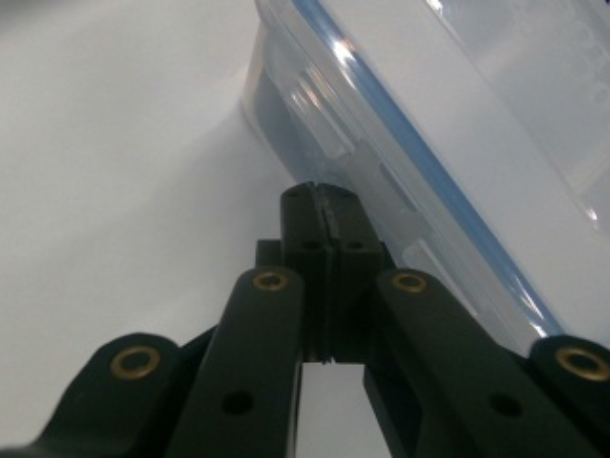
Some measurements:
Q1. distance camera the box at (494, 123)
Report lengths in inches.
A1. 6.9 in

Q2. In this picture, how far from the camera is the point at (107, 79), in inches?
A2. 5.2 in

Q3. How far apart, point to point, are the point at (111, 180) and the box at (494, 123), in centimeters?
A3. 15.1 cm

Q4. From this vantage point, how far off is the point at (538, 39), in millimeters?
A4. 193 mm

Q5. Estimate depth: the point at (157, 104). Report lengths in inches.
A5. 5.4 in

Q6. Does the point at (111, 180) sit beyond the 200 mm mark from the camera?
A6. no

